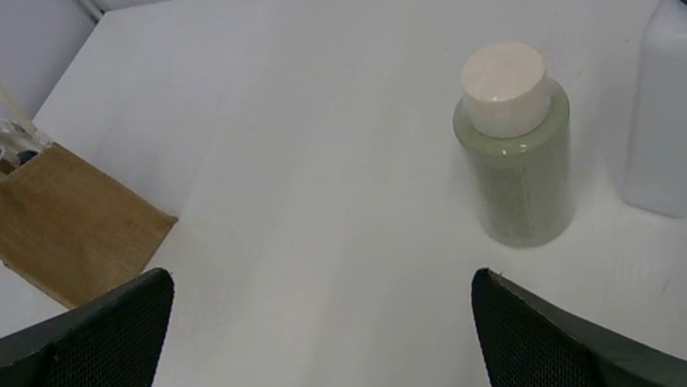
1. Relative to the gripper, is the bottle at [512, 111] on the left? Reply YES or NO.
NO
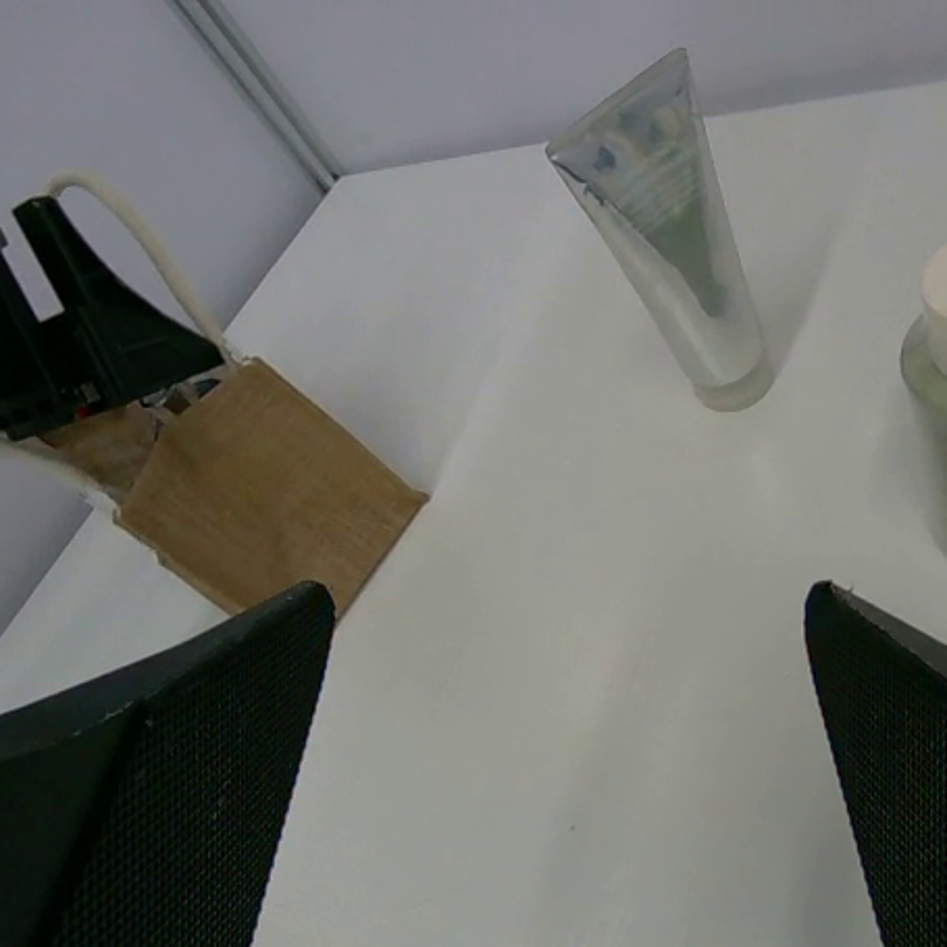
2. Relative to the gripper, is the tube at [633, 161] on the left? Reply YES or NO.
NO
